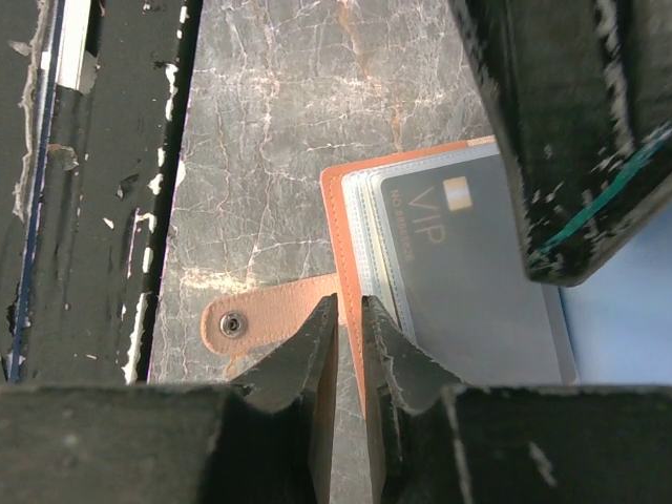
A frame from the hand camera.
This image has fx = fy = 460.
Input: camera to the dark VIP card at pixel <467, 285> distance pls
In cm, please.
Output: 15.3 cm
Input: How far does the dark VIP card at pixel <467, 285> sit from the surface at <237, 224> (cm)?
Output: 10.0 cm
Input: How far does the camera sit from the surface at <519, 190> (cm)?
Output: 9.5 cm
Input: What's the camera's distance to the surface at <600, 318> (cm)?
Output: 14.7 cm
